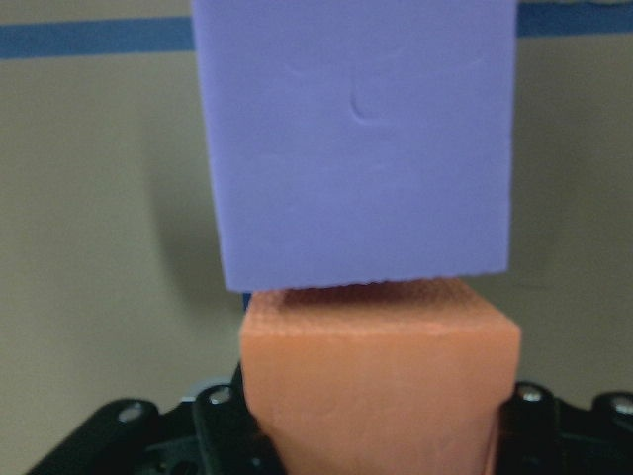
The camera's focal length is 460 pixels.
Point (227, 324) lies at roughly 0.165 meters from the camera.
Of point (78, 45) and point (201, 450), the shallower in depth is point (201, 450).
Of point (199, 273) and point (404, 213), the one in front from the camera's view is point (404, 213).
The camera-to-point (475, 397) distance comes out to 0.102 meters.
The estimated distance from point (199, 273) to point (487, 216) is 0.104 meters.
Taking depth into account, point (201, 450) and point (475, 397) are 0.059 meters apart.
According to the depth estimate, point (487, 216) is 0.091 meters from the camera.
